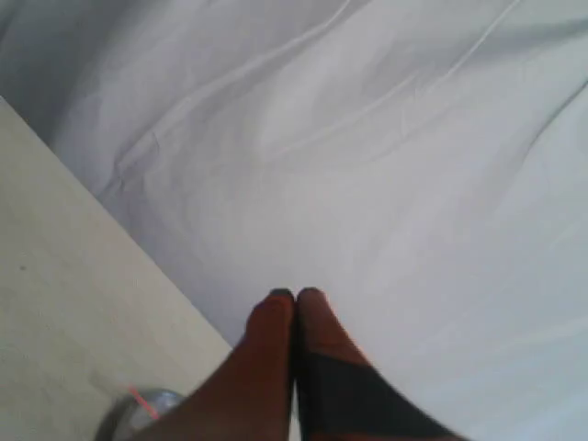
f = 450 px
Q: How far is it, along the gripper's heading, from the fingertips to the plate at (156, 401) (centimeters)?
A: 28.7
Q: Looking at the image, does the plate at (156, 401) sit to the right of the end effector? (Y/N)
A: N
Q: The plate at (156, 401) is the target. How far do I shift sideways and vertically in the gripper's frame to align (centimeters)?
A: left by 15.0, down by 30.7
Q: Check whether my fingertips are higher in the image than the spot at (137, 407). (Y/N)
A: Y
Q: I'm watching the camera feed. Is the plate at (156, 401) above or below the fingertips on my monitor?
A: below
